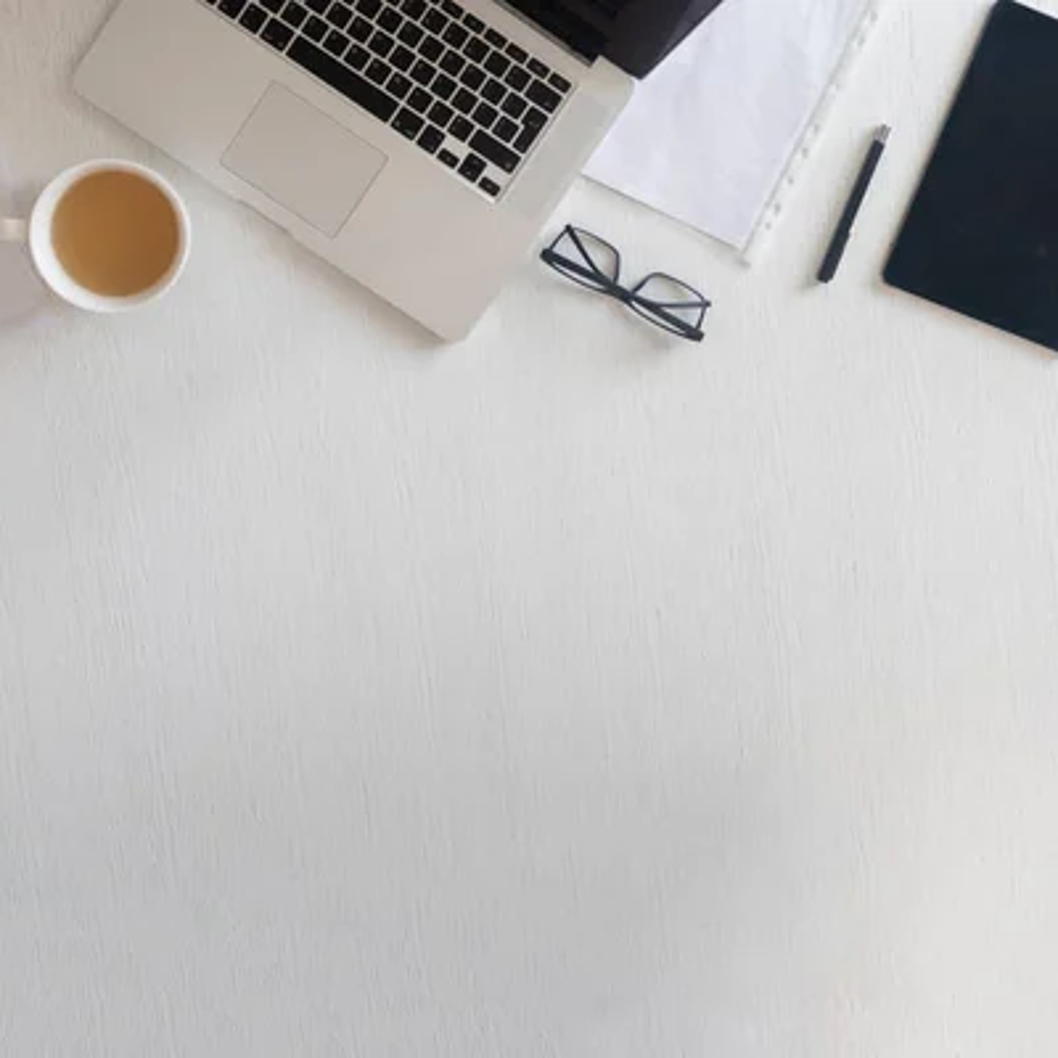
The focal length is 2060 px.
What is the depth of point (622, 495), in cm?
161.9
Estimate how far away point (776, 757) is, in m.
1.645
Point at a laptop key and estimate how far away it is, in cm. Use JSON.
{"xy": [342, 78], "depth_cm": 155.2}
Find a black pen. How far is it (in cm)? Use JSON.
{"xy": [853, 207], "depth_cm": 160.5}
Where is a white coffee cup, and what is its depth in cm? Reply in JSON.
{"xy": [51, 257], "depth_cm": 151.8}
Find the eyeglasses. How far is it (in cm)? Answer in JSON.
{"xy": [638, 297], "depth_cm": 159.5}
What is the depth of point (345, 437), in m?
1.599
